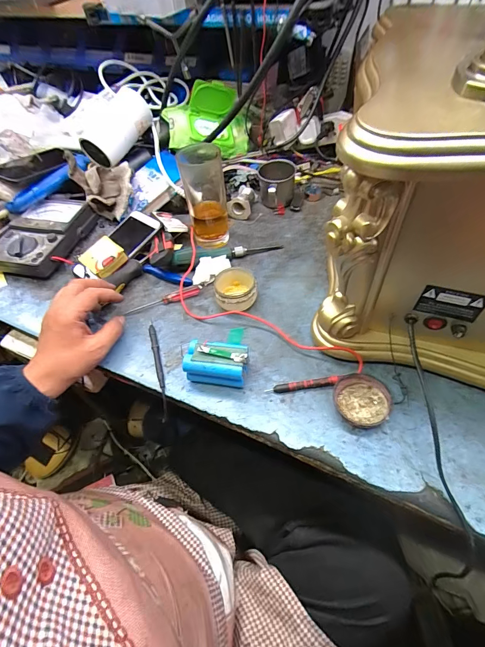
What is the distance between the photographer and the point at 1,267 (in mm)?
559

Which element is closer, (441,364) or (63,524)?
(63,524)

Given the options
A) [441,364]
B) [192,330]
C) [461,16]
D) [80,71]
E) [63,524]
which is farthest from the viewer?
[80,71]

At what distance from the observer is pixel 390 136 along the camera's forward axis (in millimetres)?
222

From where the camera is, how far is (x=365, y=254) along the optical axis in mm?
305

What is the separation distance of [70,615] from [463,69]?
0.483 metres

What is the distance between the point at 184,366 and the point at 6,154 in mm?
562

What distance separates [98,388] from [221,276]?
25.2 centimetres

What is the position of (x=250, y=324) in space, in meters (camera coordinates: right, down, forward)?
(0.011, 0.001, 0.482)

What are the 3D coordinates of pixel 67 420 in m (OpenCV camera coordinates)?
(-0.580, 0.320, 1.123)

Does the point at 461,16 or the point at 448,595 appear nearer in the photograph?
the point at 461,16

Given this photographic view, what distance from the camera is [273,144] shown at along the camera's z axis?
0.665 meters

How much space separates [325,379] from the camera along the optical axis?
16.07 inches

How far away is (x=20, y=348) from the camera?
1.719ft

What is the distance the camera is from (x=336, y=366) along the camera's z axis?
1.418 ft

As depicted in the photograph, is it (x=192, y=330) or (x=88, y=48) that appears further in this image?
(x=88, y=48)

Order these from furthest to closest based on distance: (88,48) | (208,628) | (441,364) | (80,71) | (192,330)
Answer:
(80,71), (88,48), (192,330), (441,364), (208,628)

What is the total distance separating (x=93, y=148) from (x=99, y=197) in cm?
8.4

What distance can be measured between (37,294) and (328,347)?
0.460 metres

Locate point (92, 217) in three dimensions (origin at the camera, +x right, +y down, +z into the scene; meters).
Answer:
(-0.287, -0.202, 0.648)

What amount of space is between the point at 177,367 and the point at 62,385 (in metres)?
0.142

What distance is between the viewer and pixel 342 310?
1.254ft

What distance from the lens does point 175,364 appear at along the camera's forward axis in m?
0.448
